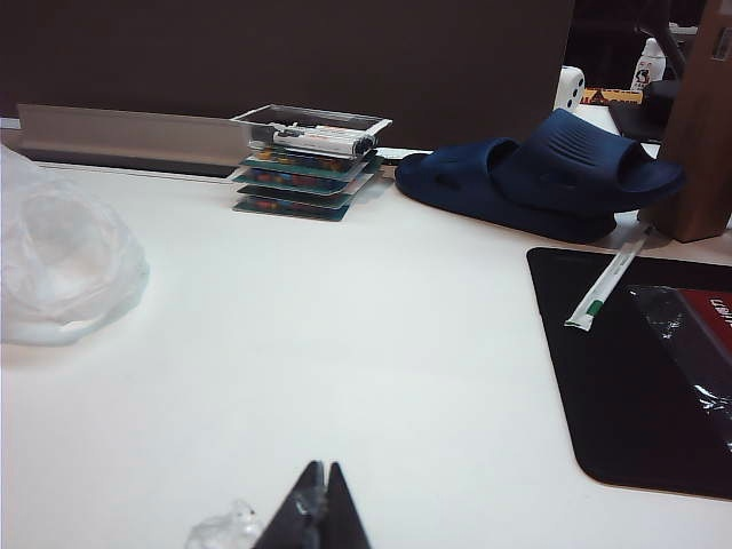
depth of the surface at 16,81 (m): 0.798
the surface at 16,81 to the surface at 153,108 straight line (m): 0.223
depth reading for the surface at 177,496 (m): 0.272
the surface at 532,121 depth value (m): 0.714
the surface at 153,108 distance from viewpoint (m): 0.787
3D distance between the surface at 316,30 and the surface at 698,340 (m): 0.577
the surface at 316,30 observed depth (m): 0.696
